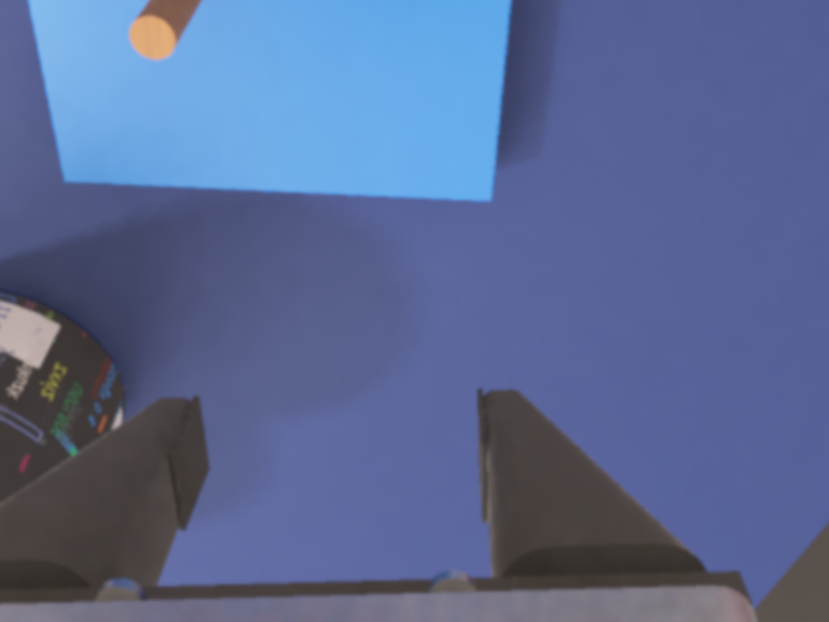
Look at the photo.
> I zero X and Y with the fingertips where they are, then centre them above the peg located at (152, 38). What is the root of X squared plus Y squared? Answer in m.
approximately 0.053 metres
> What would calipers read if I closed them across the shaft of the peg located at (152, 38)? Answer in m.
approximately 0.009 metres
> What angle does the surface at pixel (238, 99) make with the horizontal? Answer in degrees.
approximately 0°
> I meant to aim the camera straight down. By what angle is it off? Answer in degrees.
approximately 37°
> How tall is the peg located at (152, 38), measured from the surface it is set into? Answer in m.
approximately 0.034 metres
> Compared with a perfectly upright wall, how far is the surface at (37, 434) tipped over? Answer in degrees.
approximately 0°
